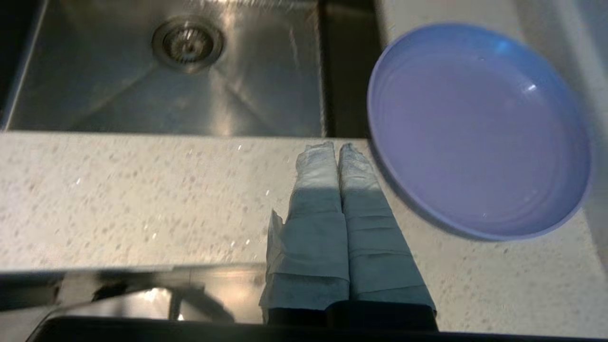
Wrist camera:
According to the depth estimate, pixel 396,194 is 25.5 centimeters from the camera.
